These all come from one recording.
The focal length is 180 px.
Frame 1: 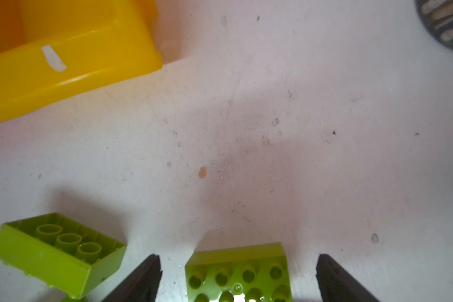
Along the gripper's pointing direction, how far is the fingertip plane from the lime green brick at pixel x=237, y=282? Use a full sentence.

The approach-axis offset between the TCP and the lime green brick at pixel x=237, y=282 is 0.6 centimeters.

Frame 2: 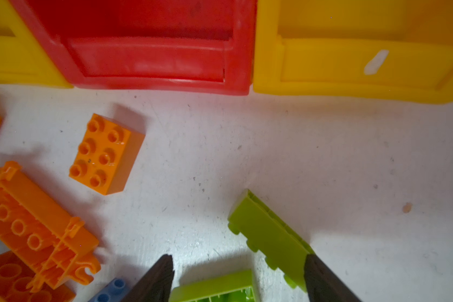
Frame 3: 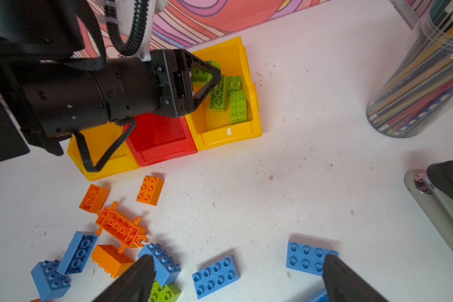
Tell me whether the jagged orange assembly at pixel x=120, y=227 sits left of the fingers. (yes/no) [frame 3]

yes

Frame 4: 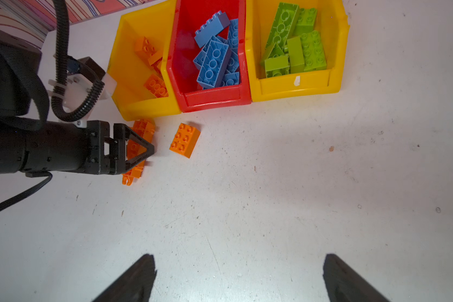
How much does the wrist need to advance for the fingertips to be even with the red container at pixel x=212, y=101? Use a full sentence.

The gripper's remaining advance to be level with the red container at pixel x=212, y=101 is 23.6 centimeters.

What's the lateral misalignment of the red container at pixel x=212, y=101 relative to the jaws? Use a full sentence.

The side-to-side move that centers the gripper on the red container at pixel x=212, y=101 is 3.6 centimeters to the left.

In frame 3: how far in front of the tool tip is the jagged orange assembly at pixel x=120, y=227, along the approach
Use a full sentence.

The jagged orange assembly at pixel x=120, y=227 lies ahead of the gripper tips, along the gripper axis, by 18.2 centimeters.

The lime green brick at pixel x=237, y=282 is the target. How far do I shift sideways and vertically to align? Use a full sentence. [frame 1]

The in-plane displacement between the gripper axis and the lime green brick at pixel x=237, y=282 amounts to 0.2 centimeters to the right and 2.5 centimeters down.

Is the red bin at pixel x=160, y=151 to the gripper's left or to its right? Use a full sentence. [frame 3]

To bring the tool in line with the red bin at pixel x=160, y=151, nudge it left.

